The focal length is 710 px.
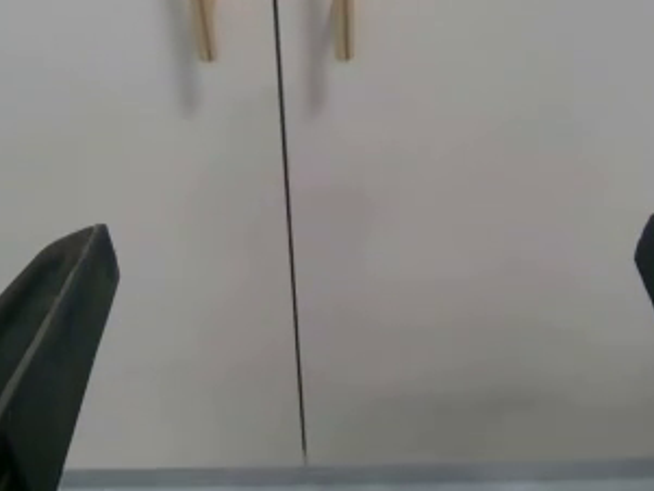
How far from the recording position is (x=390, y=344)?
0.545 m

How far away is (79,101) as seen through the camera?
40.8cm

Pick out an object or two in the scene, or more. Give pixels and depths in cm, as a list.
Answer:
- cupboard doors (505, 200): 46.3 cm

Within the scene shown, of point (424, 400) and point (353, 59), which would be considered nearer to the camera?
point (353, 59)

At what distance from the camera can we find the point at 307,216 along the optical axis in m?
0.463

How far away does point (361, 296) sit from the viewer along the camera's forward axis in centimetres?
51.1

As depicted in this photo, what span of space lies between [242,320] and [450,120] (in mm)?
212

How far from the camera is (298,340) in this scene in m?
0.538

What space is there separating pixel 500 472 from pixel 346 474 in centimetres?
16.3

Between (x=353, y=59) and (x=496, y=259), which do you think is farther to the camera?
(x=496, y=259)

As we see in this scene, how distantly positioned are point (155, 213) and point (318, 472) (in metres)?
0.385

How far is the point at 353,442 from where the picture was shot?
2.043 ft

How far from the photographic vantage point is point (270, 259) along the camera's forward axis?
486 mm

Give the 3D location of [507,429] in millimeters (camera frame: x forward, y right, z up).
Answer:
(622, 160, -163)

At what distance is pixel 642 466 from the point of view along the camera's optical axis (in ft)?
2.431

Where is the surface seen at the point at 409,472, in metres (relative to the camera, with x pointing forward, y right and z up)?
(0.726, 0.085, -0.236)

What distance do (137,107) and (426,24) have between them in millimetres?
170

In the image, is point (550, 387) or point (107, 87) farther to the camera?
point (550, 387)
